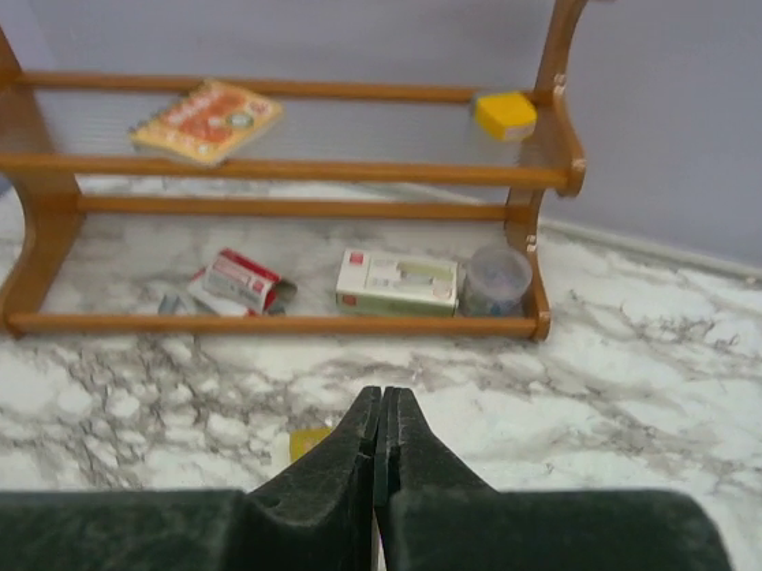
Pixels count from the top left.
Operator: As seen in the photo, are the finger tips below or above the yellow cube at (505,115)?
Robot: below
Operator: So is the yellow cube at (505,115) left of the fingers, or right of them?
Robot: right
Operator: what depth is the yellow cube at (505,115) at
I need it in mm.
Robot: 446 mm
